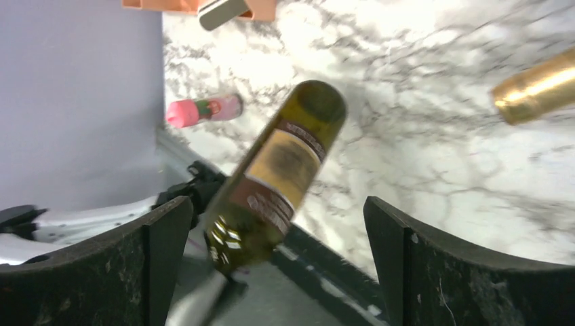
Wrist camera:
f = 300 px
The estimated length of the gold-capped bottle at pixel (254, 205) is 8.0 inches.
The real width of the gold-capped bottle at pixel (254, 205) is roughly 2.5 inches.
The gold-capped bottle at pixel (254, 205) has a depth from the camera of 9.3 inches.
